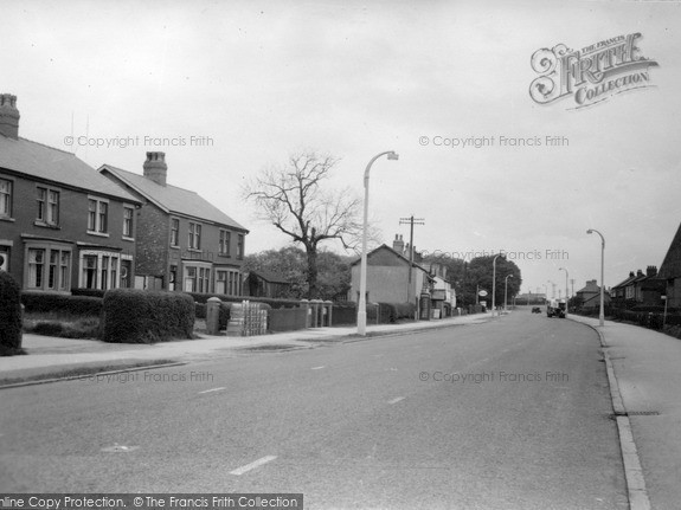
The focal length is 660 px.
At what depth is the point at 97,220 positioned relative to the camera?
1377 inches

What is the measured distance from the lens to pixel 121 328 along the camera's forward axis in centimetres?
2046

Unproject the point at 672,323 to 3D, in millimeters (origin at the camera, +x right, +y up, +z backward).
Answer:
(18691, -3873, -37213)

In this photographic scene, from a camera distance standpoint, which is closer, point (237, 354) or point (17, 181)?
point (237, 354)

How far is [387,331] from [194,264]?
14779mm

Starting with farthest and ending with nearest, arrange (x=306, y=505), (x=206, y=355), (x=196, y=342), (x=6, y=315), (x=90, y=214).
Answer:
(x=90, y=214) → (x=196, y=342) → (x=206, y=355) → (x=6, y=315) → (x=306, y=505)

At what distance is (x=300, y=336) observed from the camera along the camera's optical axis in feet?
93.4

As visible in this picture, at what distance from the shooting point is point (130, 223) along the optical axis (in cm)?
3845

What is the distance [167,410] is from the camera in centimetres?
927

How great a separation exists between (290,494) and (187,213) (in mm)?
39399

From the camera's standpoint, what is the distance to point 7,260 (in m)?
28.6

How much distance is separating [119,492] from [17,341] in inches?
473

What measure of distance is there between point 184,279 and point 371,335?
15879 millimetres

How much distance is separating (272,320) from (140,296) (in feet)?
35.2

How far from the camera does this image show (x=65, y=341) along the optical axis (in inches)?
777

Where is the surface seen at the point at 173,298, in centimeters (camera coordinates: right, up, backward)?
(-568, -149, -2232)

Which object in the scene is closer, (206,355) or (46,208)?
(206,355)

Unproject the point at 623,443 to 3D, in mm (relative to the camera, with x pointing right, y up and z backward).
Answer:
(3592, -2390, -8375)

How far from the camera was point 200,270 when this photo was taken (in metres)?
44.9

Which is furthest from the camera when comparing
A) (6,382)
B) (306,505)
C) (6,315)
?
(6,315)

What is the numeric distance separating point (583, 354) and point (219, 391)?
630 inches

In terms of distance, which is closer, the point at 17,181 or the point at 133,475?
the point at 133,475

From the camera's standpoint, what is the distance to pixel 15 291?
615 inches
